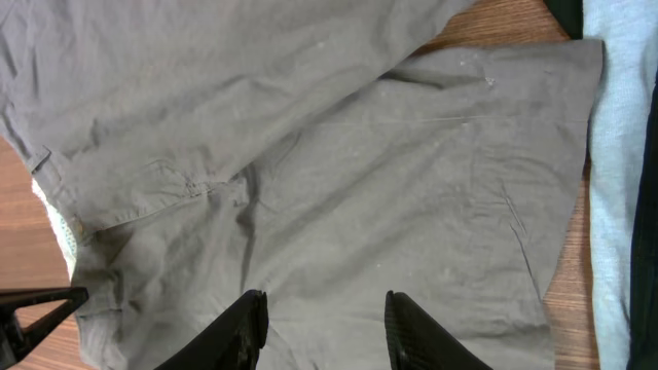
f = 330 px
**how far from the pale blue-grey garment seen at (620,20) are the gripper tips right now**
approx 21.1 centimetres

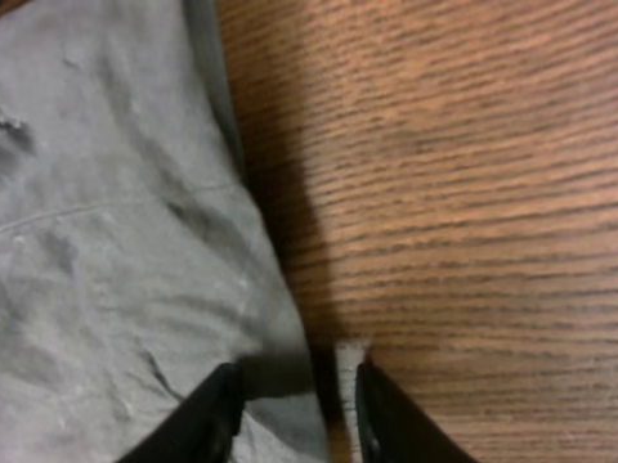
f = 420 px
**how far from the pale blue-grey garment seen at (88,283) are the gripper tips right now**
approx 5.7 centimetres

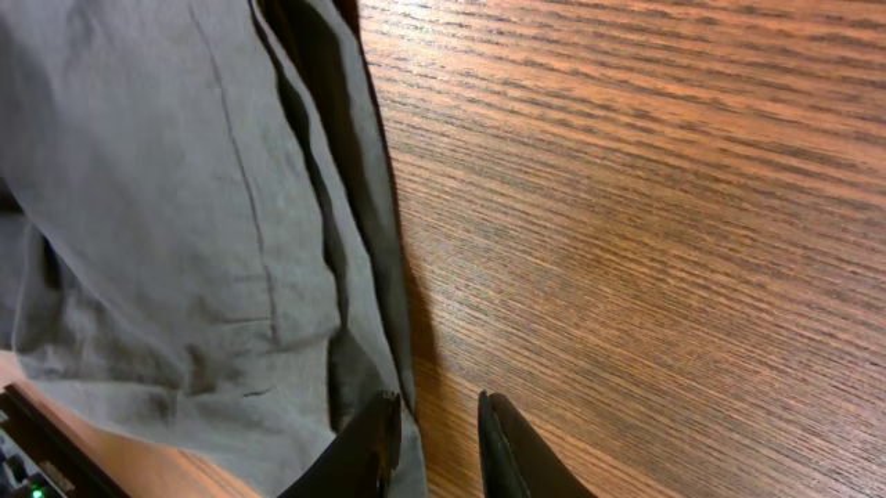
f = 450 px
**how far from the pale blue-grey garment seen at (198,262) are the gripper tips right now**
approx 14.5 centimetres

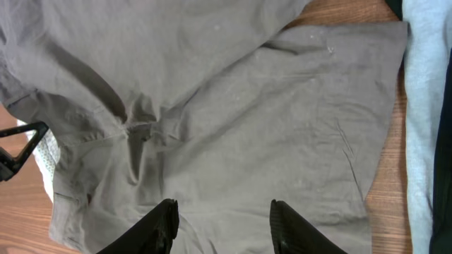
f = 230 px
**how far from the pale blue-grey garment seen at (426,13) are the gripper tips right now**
approx 20.9 centimetres

